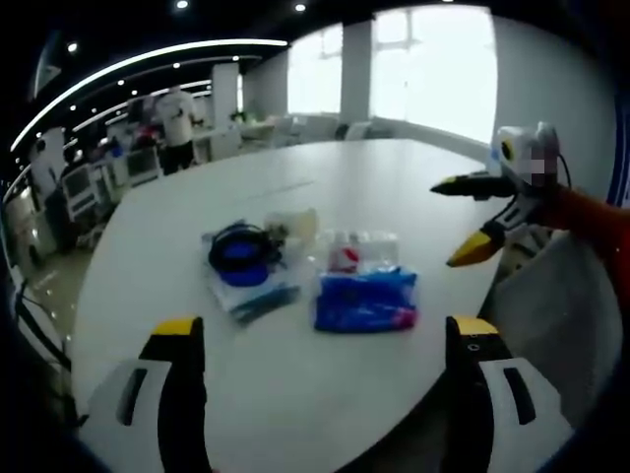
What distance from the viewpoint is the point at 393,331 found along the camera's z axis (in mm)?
229

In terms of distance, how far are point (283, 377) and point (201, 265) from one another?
23.9 cm

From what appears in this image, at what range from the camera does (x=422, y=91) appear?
1.91 m

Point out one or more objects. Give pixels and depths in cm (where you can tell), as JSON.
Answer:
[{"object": "bagged blue cable coil", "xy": [242, 262]}, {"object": "pale round lid", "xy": [293, 225], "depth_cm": 34.0}, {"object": "blue packet", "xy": [365, 301], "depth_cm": 24.8}, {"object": "white bench", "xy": [374, 186], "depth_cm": 63.9}]

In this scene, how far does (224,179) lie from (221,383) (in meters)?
0.69

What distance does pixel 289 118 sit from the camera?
261.6 cm

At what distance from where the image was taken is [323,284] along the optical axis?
0.791 feet

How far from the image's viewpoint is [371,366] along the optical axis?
19.2cm

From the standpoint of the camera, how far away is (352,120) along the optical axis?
9.602ft

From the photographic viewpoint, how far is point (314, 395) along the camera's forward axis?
163 mm

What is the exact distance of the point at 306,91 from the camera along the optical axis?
347.8cm

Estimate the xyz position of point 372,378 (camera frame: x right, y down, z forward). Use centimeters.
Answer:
(5.3, 15.7, 17.8)

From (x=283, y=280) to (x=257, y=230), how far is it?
0.12 m

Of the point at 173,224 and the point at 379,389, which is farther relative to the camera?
the point at 173,224

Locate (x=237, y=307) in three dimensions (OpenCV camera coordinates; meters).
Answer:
(-0.104, 0.093, 0.227)

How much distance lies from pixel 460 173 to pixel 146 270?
1.29m

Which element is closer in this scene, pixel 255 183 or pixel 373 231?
pixel 373 231

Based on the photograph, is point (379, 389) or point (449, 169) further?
point (449, 169)
